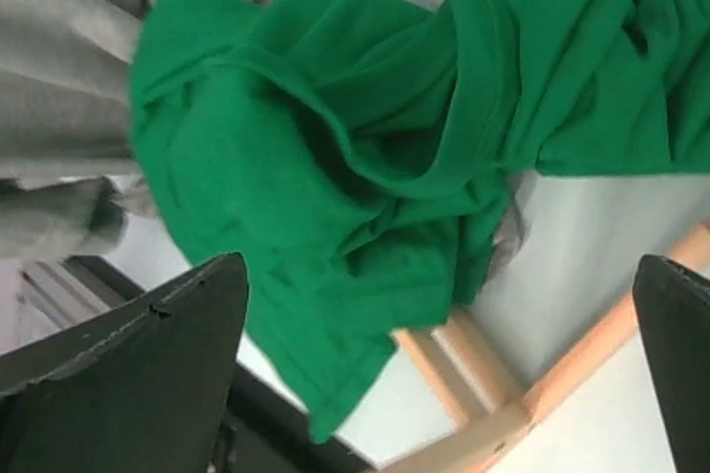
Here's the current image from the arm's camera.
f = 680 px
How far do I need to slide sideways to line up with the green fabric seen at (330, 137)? left: 4.4 cm
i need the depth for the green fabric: ~26.9 cm
